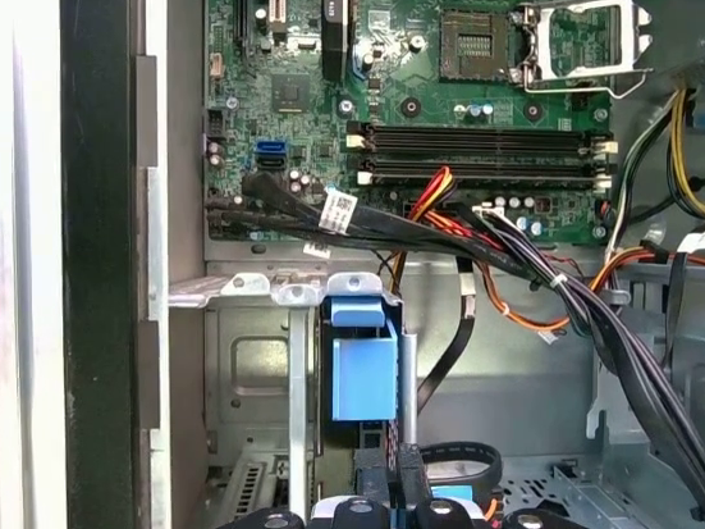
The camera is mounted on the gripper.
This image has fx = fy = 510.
[INFO] spatial distance the spot at (225, 85) to the cage walls at (251, 372): 17.2 centimetres.
[INFO] the spot at (351, 295) camera distance: 16.3 centimetres.
[INFO] closer to viewer the cage walls at (251, 372) vs the spot at (659, 429): The spot at (659, 429).
[INFO] deeper of the spot at (459, 270) and the spot at (158, 94): The spot at (459, 270).
[INFO] front-most of the spot at (225, 85), the spot at (298, 432): The spot at (298, 432).
[INFO] the spot at (672, 133) camera distance: 29.2 centimetres.
